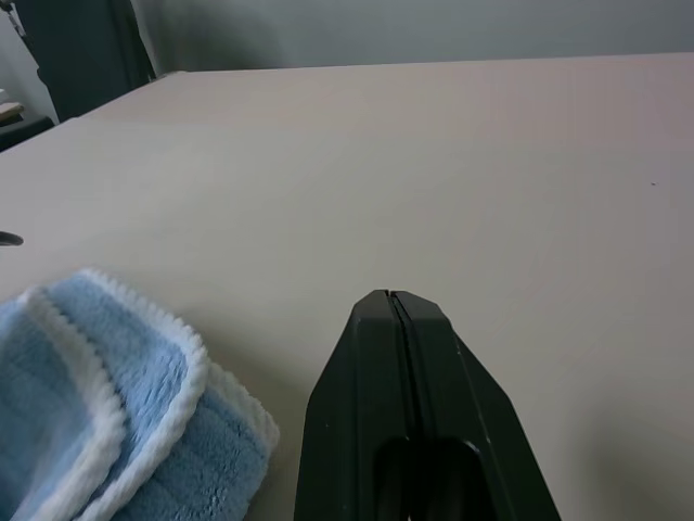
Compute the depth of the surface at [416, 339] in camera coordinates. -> 7.1 centimeters.
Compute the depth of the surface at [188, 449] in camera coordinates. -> 11.9 centimeters.
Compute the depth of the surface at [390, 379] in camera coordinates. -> 6.3 centimeters.
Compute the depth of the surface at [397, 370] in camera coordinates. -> 6.5 centimeters.
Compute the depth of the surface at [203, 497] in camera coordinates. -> 11.5 centimeters.
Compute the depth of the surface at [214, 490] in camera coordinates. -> 11.7 centimeters.
